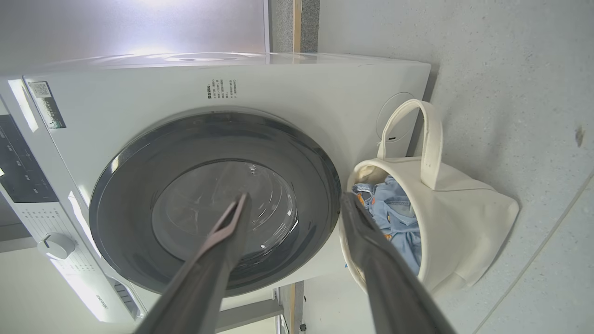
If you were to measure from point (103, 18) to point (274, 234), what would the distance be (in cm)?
108.4

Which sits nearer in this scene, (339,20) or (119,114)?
(119,114)

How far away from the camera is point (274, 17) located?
38.13 inches

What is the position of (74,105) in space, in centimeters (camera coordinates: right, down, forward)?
(-30.4, -8.3, 30.5)

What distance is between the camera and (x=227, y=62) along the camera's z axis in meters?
0.363

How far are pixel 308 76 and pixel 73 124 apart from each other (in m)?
0.353

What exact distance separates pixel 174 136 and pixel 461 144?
1.640 feet

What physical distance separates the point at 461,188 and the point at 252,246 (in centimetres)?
44.3

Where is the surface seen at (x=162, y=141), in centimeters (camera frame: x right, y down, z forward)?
(-18.7, -3.4, 32.1)

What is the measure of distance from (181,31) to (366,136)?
3.184 ft

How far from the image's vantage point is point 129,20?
0.905 meters

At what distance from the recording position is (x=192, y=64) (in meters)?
0.332

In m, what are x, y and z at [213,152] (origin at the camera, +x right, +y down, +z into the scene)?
(-0.131, -0.021, 0.367)

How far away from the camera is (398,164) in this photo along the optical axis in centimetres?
38.2

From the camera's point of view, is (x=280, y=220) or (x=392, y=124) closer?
(x=392, y=124)

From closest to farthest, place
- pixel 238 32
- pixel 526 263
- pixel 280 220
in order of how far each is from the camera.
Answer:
pixel 526 263, pixel 280 220, pixel 238 32

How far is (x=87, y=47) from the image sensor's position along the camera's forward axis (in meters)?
0.891

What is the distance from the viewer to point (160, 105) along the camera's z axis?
33.4cm

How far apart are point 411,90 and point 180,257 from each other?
589mm

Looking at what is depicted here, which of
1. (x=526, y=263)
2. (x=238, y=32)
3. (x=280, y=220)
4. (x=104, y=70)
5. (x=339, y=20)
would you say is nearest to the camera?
(x=104, y=70)

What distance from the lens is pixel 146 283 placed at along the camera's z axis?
18.08 inches

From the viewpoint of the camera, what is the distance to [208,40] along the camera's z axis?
1020 mm

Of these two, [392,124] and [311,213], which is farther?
[311,213]
